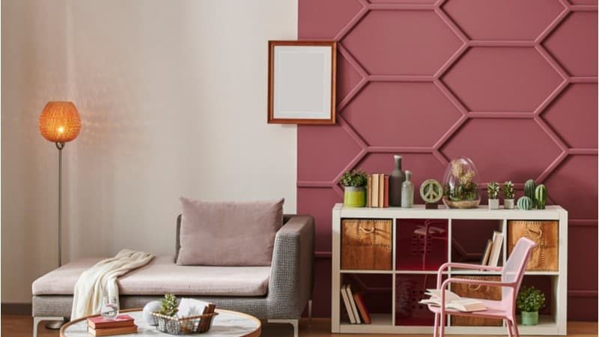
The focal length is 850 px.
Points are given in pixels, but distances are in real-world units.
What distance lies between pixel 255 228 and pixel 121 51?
1.44 m

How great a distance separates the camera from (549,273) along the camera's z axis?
4809mm

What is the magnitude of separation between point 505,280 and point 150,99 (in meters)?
2.49

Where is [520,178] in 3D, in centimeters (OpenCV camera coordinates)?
(136, 6, 522)

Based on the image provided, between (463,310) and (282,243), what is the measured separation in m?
1.03

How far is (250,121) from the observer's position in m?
5.31

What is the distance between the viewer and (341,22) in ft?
17.1

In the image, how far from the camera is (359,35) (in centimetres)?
523

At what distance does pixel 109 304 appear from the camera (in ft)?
11.7

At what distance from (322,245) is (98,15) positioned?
6.56ft

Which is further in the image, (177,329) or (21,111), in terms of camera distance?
(21,111)

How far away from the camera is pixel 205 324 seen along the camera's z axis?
3559mm

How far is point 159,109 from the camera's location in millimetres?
5312

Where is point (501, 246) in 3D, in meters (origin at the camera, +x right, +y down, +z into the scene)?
(1.15, 0.45, 4.83)

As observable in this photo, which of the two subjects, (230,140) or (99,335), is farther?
(230,140)

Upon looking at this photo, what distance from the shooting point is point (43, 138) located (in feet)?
17.5

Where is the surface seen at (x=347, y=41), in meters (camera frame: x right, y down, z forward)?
(0.29, -0.78, 5.23)

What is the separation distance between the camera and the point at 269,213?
16.1 feet

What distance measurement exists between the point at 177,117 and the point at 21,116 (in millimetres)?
983

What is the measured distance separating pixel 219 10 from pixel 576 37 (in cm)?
220

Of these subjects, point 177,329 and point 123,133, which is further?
point 123,133
